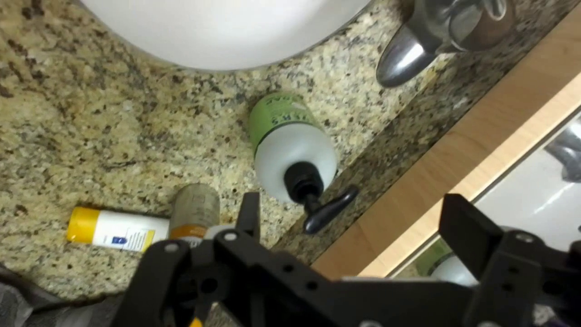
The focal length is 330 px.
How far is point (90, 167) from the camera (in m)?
0.357
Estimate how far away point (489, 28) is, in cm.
26.2
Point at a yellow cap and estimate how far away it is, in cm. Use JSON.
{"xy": [83, 216], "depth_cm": 35.4}
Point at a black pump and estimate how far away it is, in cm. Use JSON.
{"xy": [303, 182], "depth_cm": 23.2}
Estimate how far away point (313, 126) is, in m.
0.261
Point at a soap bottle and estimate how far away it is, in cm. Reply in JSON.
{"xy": [295, 157], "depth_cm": 24.4}
